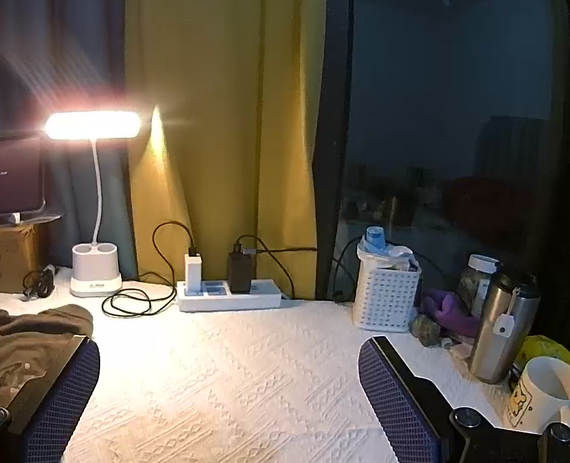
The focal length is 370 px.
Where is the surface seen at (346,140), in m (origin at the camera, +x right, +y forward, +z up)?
(0.114, 0.652, 0.165)

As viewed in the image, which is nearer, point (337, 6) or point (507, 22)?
point (337, 6)

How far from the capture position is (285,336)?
1.895 feet

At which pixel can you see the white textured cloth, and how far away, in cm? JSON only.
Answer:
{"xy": [233, 431], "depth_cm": 37.9}

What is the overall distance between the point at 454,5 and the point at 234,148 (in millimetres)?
603

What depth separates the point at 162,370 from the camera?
0.464 metres

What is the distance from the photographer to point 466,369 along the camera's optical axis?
497 mm

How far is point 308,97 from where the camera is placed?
513 mm

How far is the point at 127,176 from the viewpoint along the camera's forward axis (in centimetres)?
62.0

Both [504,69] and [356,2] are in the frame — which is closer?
[356,2]

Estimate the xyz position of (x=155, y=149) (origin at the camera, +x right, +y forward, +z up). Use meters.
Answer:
(-0.210, 0.568, 0.137)

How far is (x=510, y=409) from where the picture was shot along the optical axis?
0.369m

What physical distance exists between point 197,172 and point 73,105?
263mm

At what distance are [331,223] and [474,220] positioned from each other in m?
0.320

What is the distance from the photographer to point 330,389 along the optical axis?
1.527 feet

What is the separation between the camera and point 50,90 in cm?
53.6

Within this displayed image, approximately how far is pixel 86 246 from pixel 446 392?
68.6 cm

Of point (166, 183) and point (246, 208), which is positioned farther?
point (246, 208)
